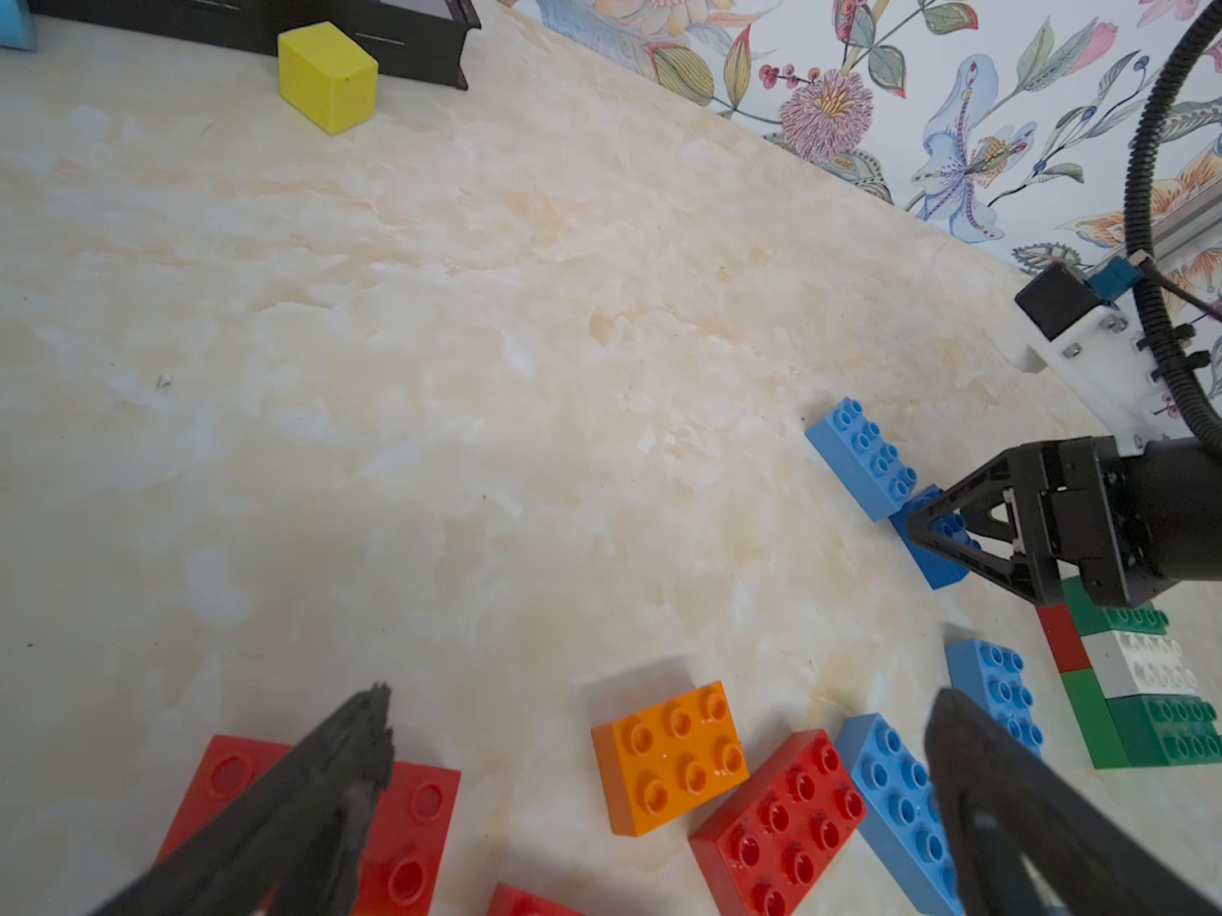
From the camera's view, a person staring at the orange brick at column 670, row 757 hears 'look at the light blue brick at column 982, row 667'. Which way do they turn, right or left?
right
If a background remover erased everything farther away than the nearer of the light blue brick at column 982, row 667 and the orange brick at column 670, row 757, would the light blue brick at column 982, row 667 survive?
no
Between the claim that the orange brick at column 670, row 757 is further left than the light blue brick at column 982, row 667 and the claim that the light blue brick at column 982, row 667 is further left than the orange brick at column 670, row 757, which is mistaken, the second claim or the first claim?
the second claim
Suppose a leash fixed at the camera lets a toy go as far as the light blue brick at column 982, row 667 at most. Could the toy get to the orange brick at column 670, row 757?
yes
